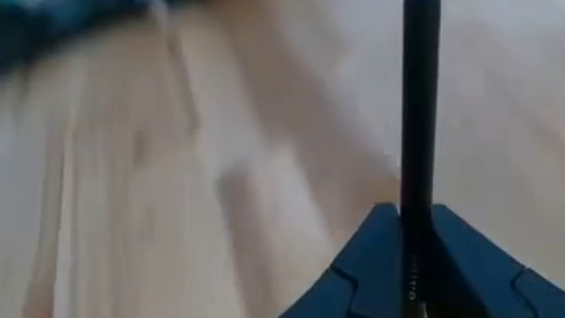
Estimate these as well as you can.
Give the depth of the point at column 71, row 180 relative to the camera.
A) 51 cm
B) 33 cm
Answer: B
Report the depth value at the point at column 455, row 295.
A) 4 cm
B) 7 cm
Answer: B
For this image, determine the depth of the point at column 25, row 178.
A) 54 cm
B) 85 cm
C) 34 cm
Answer: C
Need depth of the point at column 206, row 27 from the camera.
A) 39 cm
B) 18 cm
C) 84 cm
D) 9 cm
Answer: A
How far is the point at column 455, row 295 away from the point at column 71, row 180?
A) 29 cm
B) 42 cm
Answer: A
Report the depth value at the point at column 222, row 13.
A) 74 cm
B) 40 cm
C) 251 cm
D) 136 cm
Answer: B
What is the depth value of the point at column 98, row 170?
A) 32 cm
B) 118 cm
C) 62 cm
D) 17 cm
Answer: A
